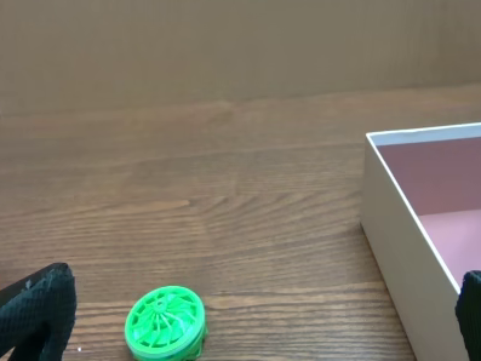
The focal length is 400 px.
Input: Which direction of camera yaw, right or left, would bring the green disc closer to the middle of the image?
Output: left
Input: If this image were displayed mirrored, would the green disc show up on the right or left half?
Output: right
